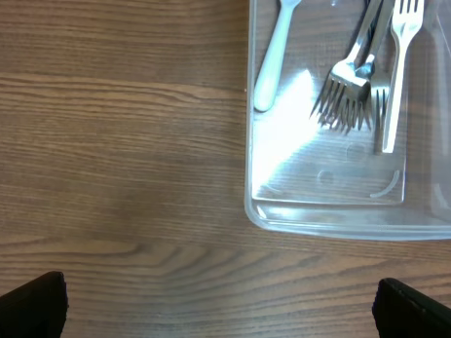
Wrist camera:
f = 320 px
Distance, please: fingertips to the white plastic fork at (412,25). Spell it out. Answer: Thirty-four centimetres
